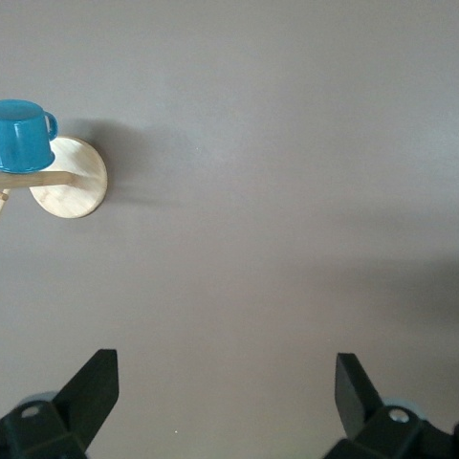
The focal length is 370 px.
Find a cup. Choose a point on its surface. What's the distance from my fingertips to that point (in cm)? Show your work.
Where the fingertips would meet: pixel (227, 373), depth ≈ 16.4 cm
Cup: pixel (19, 133), depth ≈ 43.8 cm
Forward = object depth − fingertip depth = 43.8 − 16.4 = 27.4 cm
Right of the fingertips ≈ -26.5 cm
Down from the fingertips ≈ -18.2 cm
Distance = √(forward² + right² + down²) = √(27.4² + (-26.5)² + (-18.2)²) = 42.2 cm
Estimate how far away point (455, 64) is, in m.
0.527
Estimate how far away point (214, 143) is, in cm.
57.3
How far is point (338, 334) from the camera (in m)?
0.609
